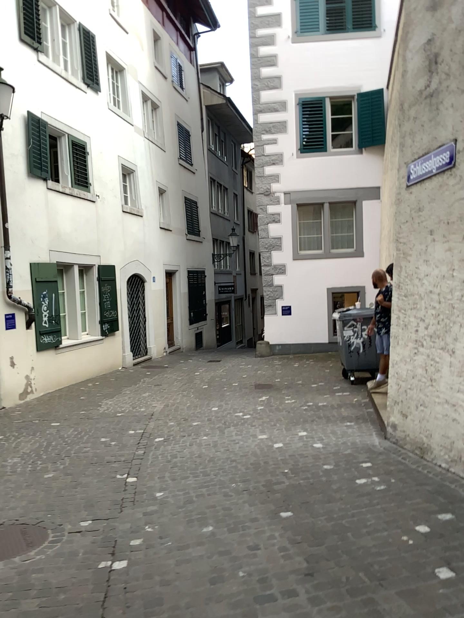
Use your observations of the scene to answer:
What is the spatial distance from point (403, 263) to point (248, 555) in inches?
118

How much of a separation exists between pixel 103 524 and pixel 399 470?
2506 millimetres

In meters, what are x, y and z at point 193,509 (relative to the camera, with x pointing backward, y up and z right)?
(-3.93, -1.59, -0.29)

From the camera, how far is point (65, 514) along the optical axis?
3959 mm

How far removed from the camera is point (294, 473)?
464 cm

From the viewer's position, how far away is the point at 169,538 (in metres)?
3.42

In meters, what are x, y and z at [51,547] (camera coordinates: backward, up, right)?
(-3.34, -1.60, -1.18)

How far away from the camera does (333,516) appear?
11.7 feet

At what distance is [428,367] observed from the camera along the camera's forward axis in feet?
14.8

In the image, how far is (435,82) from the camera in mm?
4496

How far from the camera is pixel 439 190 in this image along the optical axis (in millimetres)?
4387

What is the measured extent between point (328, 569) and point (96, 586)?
1.29 meters

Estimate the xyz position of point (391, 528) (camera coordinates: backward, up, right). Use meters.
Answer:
(-3.31, -1.46, 1.03)

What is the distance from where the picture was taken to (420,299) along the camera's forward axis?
4660 millimetres

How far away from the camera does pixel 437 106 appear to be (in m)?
4.47
